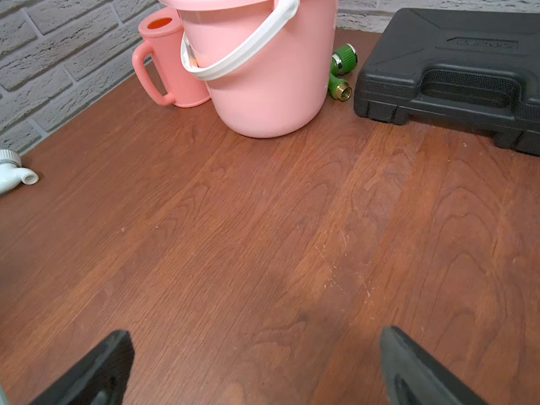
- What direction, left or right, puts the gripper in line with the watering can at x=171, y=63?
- Left, that's it.
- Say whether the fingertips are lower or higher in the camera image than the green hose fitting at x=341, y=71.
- In the camera image, the fingertips appear lower than the green hose fitting at x=341, y=71.
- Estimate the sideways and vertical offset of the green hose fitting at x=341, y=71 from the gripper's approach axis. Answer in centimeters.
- Shift 13.1 cm right and 7.4 cm up.
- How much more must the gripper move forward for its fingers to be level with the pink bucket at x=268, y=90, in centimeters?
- 26.6 cm more.
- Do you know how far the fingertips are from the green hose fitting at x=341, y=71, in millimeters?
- About 427 mm.
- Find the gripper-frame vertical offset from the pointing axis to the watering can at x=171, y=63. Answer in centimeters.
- Move 8.4 cm up.
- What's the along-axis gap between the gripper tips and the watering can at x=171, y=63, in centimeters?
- Roughly 39.7 cm.
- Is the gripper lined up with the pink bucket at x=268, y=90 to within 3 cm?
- No
